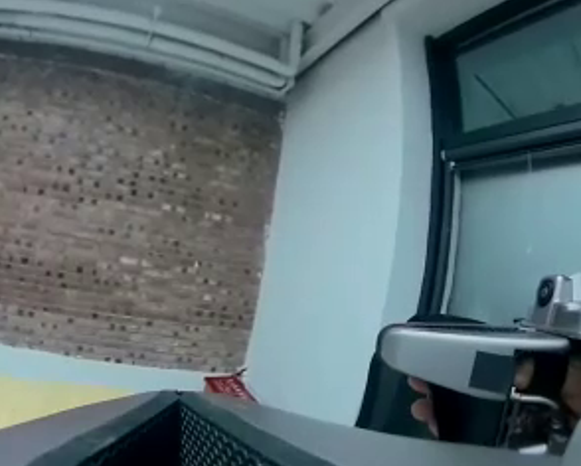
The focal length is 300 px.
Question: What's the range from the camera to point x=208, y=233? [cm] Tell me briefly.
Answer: Point x=208, y=233 lies at roughly 207.3 centimetres from the camera.

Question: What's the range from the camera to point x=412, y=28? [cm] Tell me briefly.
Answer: Point x=412, y=28 lies at roughly 158.0 centimetres from the camera.

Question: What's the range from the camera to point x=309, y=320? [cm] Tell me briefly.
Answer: Point x=309, y=320 lies at roughly 174.8 centimetres from the camera.

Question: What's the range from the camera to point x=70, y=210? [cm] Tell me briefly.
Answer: Point x=70, y=210 lies at roughly 153.9 centimetres from the camera.

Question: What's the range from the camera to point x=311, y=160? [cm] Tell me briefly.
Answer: Point x=311, y=160 lies at roughly 204.9 centimetres from the camera.

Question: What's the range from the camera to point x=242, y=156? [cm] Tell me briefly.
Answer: Point x=242, y=156 lies at roughly 223.4 centimetres from the camera.

